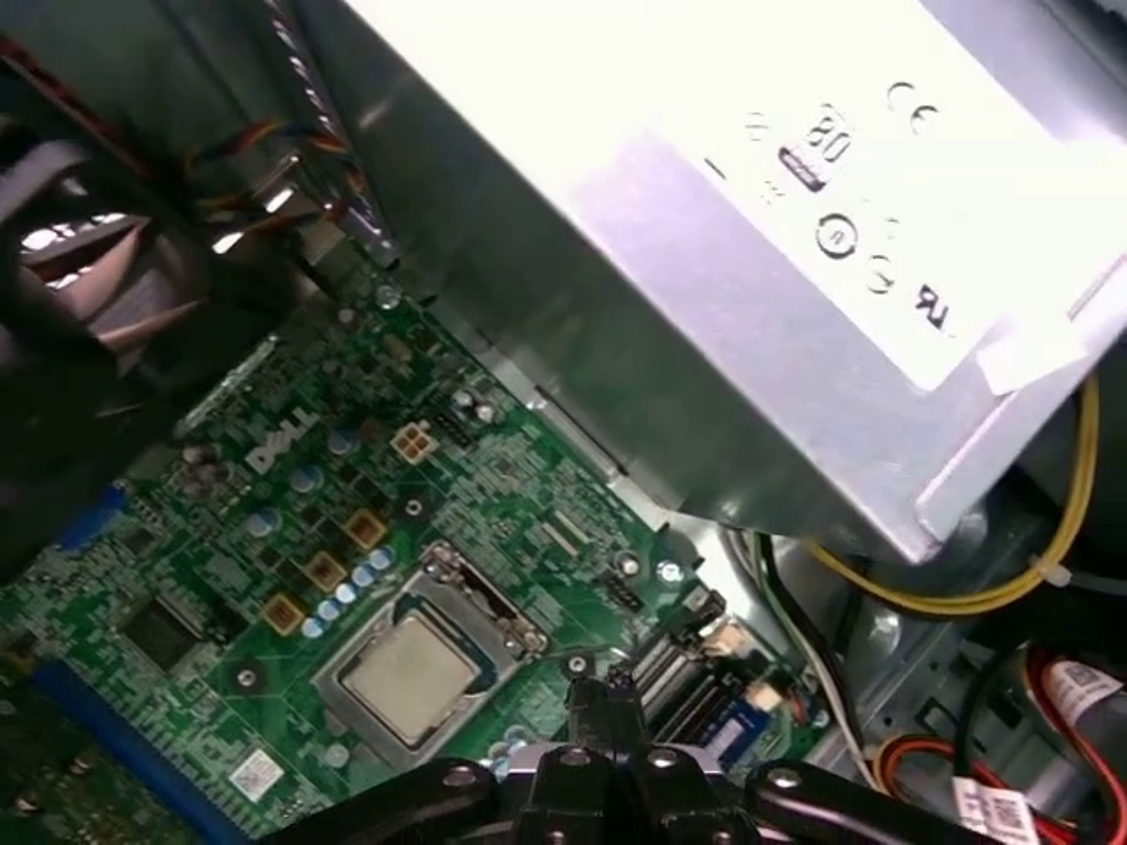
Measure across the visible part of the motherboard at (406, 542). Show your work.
Actual size: about 16.1 cm
Opposite edges: (182, 775), (533, 411)
Size in the image = sqrt((533 - 182)^2 + (775 - 411)^2) = 506 px
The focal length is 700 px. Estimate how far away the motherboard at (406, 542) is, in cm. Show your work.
Distance from the camera = focal length * actual size / size in the image = 700 * 16.1 / 506 = 22.3 cm
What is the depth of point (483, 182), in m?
0.111
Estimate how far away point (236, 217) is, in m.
0.182
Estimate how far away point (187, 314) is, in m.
0.159
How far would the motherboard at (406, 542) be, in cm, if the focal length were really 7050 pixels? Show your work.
Distance from the camera = focal length * actual size / size in the image = 7050 * 16.1 / 506 = 224.3 cm
